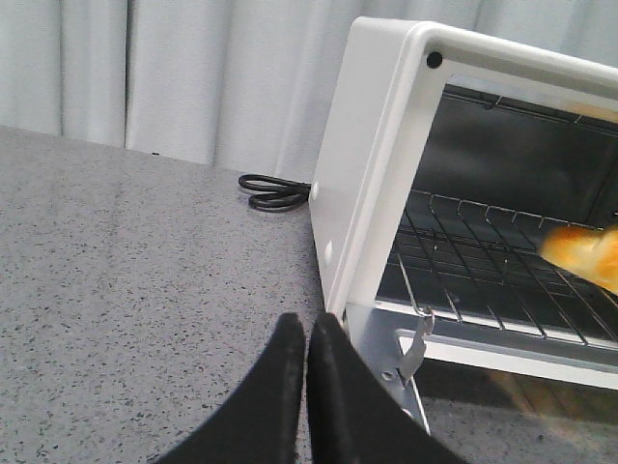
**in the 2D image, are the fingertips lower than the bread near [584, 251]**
yes

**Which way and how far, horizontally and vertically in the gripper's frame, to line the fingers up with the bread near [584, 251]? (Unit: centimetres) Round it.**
17 cm to the right; 6 cm down

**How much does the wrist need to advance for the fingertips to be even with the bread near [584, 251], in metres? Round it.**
0.17 m

